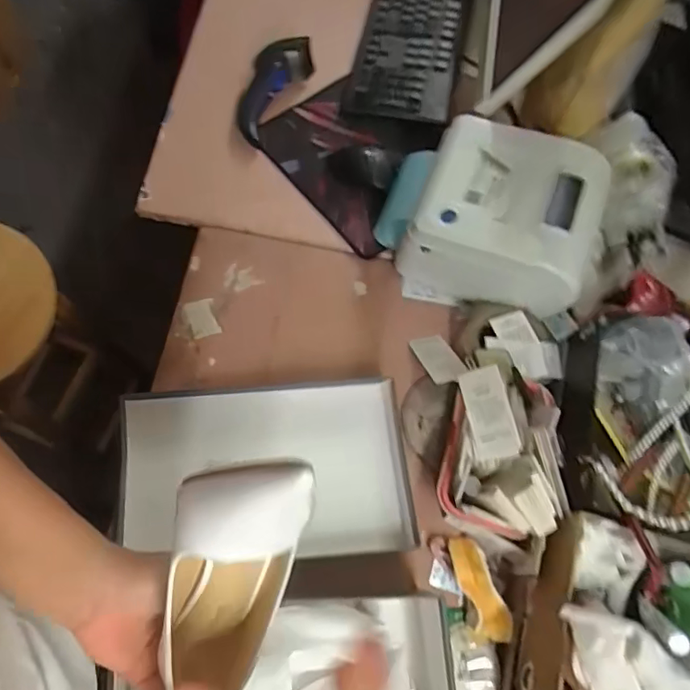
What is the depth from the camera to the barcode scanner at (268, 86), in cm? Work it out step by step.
Edge pixels: (308, 37), (239, 132)
Actual size parallel to the image plane ≈ 16.3 cm
Apparent size = √((308 - 239)² + (132 - 37)²) = 117 px
Focal length ≈ 540 px
Distance from the camera = focal length · actual size / apparent size = 540 · 16.3 / 117 = 75.2 cm
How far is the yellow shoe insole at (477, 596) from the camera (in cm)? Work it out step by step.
Edge pixels: (459, 535), (501, 644)
Actual size parallel to the image plane ≈ 11.7 cm
Apparent size = √((501 - 459)² + (644 - 535)²) = 117 px
Distance from the camera = focal length · actual size / apparent size = 540 · 11.7 / 117 = 54.0 cm
